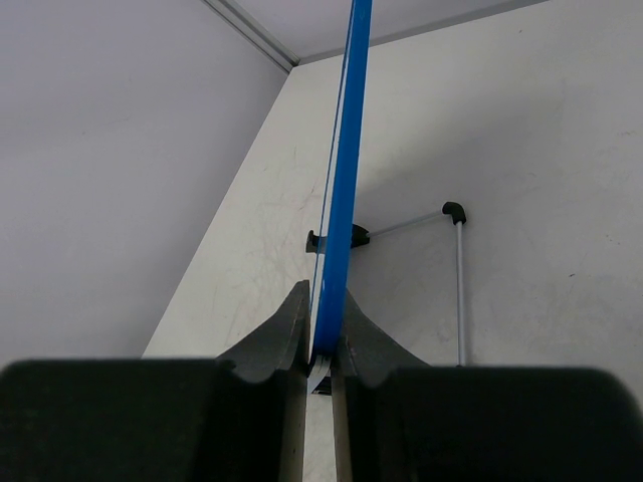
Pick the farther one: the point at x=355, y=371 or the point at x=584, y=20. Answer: the point at x=584, y=20
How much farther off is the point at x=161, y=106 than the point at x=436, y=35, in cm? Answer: 21.4 cm
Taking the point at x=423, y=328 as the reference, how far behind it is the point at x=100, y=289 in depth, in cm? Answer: 37.8 cm
